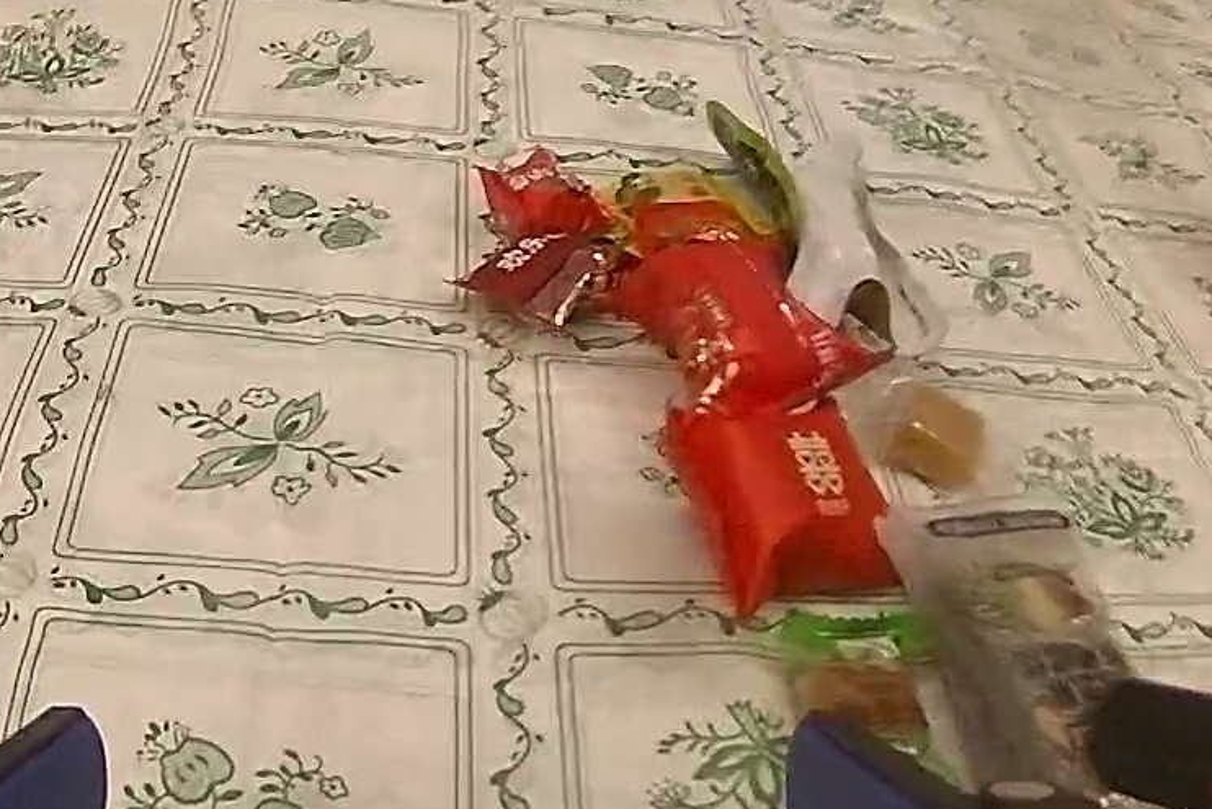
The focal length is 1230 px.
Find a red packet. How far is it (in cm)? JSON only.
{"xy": [786, 497], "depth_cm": 23.0}
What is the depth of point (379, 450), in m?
0.268
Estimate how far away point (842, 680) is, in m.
0.217
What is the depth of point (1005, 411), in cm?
29.6
